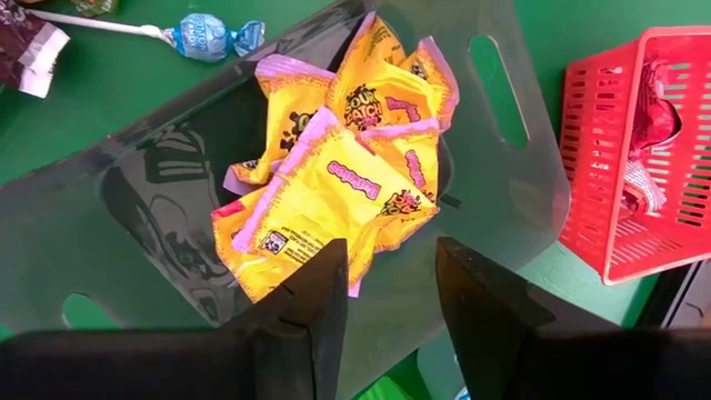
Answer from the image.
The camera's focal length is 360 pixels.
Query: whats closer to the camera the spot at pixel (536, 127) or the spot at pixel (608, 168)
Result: spot at pixel (536, 127)
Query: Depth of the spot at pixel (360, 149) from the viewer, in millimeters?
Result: 150
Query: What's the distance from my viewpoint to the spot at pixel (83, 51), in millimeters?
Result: 159
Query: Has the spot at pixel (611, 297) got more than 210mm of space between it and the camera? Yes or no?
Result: Yes
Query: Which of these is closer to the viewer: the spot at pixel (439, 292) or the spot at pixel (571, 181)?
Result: spot at pixel (439, 292)
